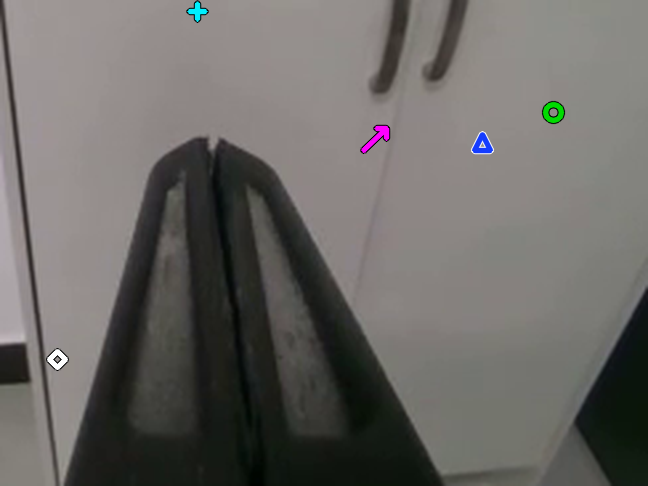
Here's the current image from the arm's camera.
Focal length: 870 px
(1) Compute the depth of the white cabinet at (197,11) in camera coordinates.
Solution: About 47.5 cm
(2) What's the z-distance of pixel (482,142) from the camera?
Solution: About 60.9 cm
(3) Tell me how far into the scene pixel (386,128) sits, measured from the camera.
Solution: About 57.0 cm
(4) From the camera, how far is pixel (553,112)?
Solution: About 60.8 cm
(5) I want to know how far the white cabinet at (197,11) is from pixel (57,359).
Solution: About 30.1 cm
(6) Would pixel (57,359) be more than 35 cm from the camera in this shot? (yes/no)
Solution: Yes
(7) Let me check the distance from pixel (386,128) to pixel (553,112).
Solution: About 11.6 cm
